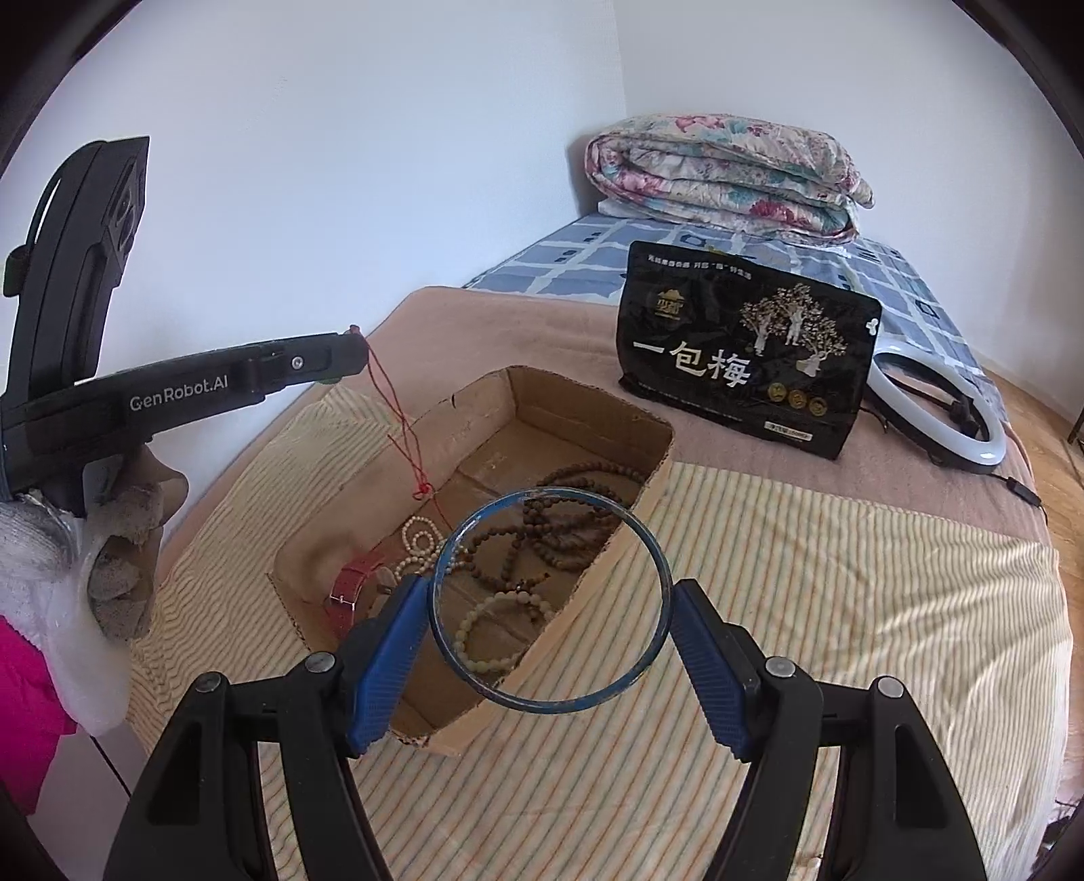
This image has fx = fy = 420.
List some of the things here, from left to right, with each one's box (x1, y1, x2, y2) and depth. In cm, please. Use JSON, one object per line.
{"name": "cardboard box", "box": [272, 367, 673, 755], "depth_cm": 37.9}
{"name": "red watch", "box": [325, 549, 383, 640], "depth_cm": 21.4}
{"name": "beige beaded bracelet", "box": [394, 515, 444, 583], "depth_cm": 29.2}
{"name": "brown beaded necklace", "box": [452, 461, 645, 592], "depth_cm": 28.7}
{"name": "beige beaded bracelet", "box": [453, 592, 555, 674], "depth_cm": 23.4}
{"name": "black snack bag", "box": [617, 242, 881, 459], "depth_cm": 32.3}

